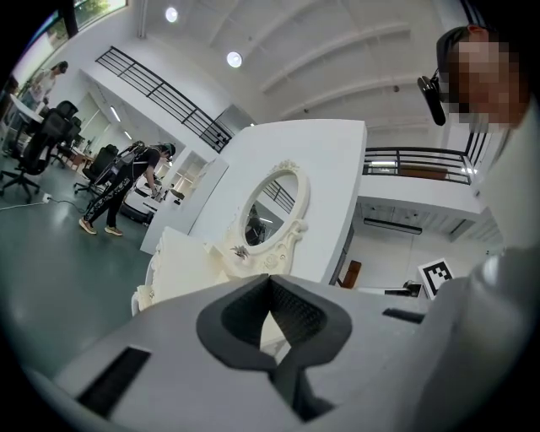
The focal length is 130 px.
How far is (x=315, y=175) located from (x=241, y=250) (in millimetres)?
601

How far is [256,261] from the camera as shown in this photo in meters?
0.644

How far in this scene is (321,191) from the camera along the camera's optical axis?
2.152 ft

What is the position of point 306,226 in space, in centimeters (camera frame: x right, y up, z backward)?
(18.0, -6.0, -60.1)

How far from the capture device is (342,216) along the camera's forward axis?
20.56 inches

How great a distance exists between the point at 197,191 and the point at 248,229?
1.374m

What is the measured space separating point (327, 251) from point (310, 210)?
0.236 metres

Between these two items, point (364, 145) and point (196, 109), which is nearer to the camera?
point (364, 145)

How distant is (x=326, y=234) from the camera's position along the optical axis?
1.736 feet

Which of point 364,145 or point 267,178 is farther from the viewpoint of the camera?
point 267,178

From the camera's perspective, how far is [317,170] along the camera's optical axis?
74.1 centimetres

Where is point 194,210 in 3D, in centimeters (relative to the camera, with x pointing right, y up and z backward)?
(-116.6, 5.7, -180.8)

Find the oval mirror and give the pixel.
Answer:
[268,207]

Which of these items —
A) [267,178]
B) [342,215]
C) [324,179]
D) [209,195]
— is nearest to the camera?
[342,215]

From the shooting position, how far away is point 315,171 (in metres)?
0.748

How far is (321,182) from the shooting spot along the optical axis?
67.9cm

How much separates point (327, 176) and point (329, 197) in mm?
144

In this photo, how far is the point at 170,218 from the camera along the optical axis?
5.281 ft
